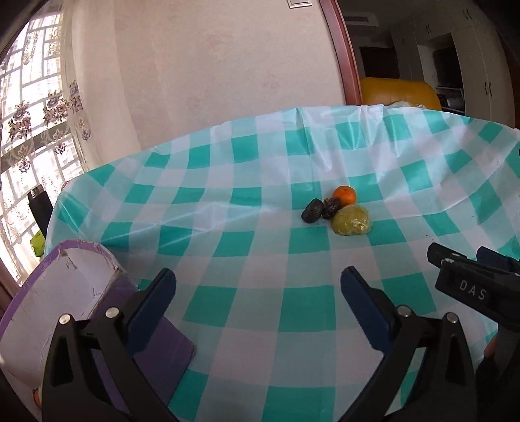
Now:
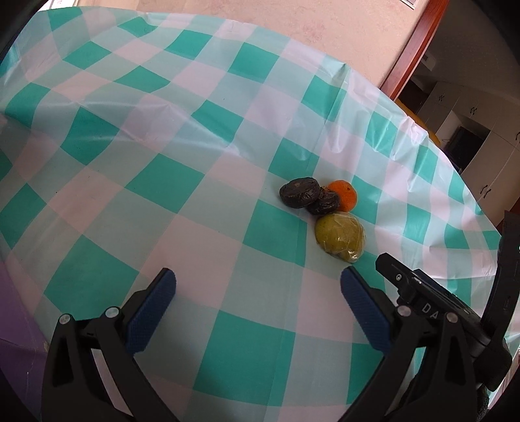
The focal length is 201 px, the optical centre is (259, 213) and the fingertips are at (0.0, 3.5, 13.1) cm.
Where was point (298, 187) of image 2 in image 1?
[308, 209]
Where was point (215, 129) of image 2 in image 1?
[248, 203]
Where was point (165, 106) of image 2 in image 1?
[212, 205]
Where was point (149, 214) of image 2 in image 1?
[232, 262]
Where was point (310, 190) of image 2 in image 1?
[316, 206]
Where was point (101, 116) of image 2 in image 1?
[177, 226]
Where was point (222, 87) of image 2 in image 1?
[238, 175]
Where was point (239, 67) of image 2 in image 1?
[239, 156]
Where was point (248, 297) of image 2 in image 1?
[299, 277]
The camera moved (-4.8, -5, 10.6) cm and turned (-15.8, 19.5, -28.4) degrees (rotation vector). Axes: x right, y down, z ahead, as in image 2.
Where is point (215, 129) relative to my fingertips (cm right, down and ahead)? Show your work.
Match in image 1: (248, 203)
Lens distortion: too large to triangulate
Estimated depth ≈ 21.3 cm
Right of the camera ≈ -5.0 cm
Down from the camera ≈ -9.7 cm
Offset = (right, down, depth) - fingertips = (-5.0, -9.7, 21.3) - (0.0, 3.5, 13.1) = (-5.0, -13.2, 8.2) cm
Between the fingers? no
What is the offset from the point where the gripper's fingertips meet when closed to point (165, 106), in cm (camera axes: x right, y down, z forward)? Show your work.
Match in image 1: (212, 205)
Lens distortion: too large to triangulate
Estimated depth ≈ 17.3 cm
Right of the camera ≈ -9.8 cm
Down from the camera ≈ -11.3 cm
Offset = (right, down, depth) - fingertips = (-9.8, -11.3, 17.3) - (0.0, 3.5, 13.1) = (-9.8, -14.8, 4.2) cm
Between the fingers? no
